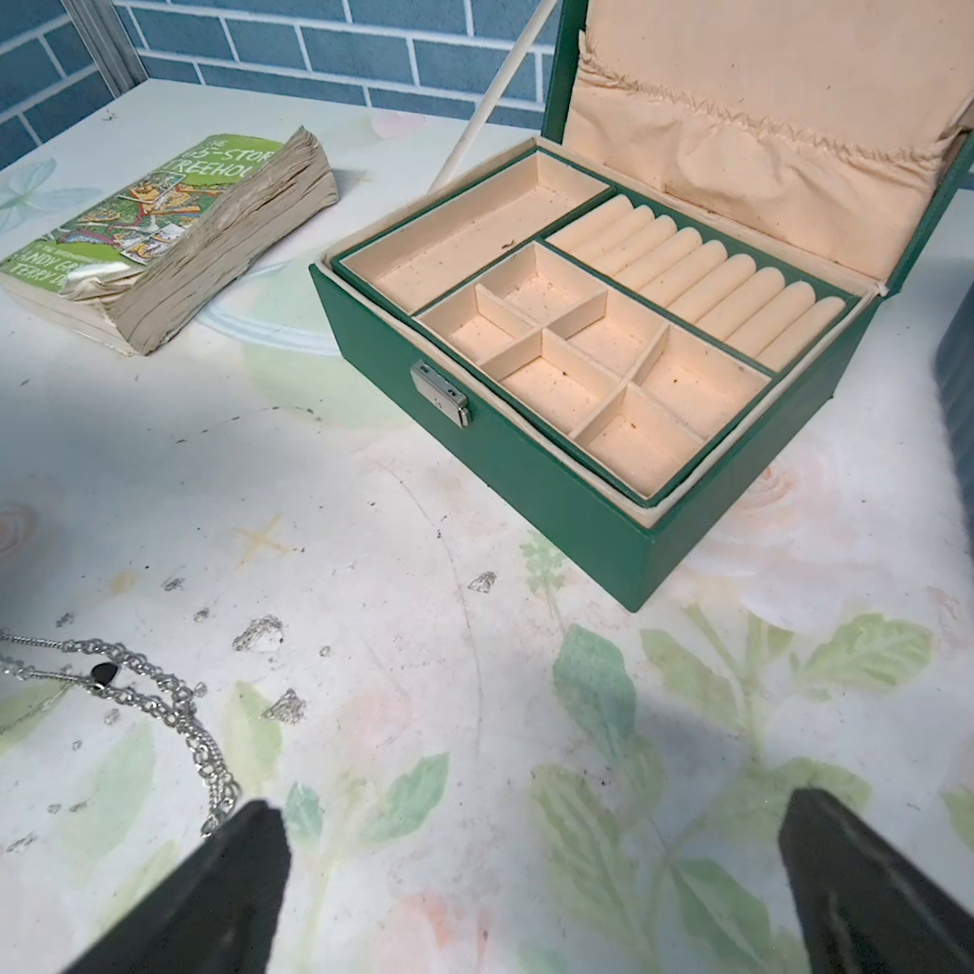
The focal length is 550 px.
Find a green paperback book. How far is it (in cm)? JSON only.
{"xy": [131, 265], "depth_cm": 34.5}
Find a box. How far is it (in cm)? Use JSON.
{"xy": [608, 312], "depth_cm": 28.1}
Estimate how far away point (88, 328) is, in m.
0.35
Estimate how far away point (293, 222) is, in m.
0.42
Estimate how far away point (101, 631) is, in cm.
25.3
